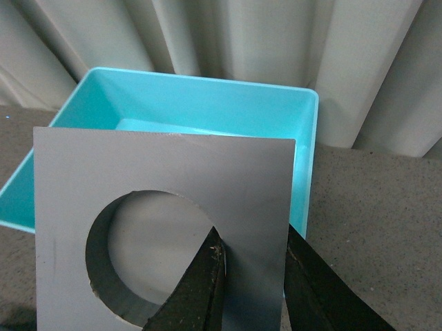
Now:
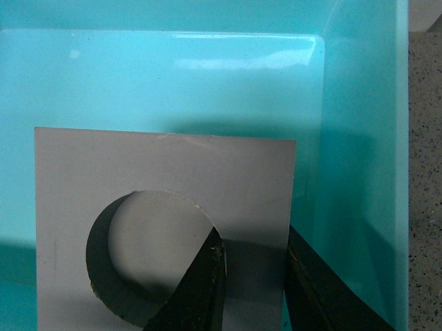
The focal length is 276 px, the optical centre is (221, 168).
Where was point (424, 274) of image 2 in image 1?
[342, 268]
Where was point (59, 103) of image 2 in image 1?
hidden
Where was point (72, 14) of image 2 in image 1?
[168, 117]
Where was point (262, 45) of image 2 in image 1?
hidden
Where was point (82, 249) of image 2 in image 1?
moved
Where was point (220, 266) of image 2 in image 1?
on the gripper
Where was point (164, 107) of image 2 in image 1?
hidden
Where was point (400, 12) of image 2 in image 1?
[312, 137]
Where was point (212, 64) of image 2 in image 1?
hidden
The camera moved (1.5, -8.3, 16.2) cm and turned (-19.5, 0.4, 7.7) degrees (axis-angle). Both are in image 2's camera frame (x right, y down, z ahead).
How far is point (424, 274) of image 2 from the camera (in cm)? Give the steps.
Same point in image 1: (342, 268)
Lens distortion: small
With the camera's turn undone = (342, 268) rotated by (19.5, -0.4, -7.7) degrees = (339, 154)
Parallax in y = 154 - 274 = -120 px
Pixels from centre = 154 - 168 = -14 px
Depth = (focal length * move down - pixels from centre * move ahead) / parallax = (276 * (-8.3) - (-14) * 16.2) / (-120) = (-2290.8 - (-226.8)) / (-120) = -2064 / (-120) = 17.2 cm
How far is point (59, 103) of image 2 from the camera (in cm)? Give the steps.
Same point in image 1: hidden, so can't triangulate
Depth ~ 23.3 cm
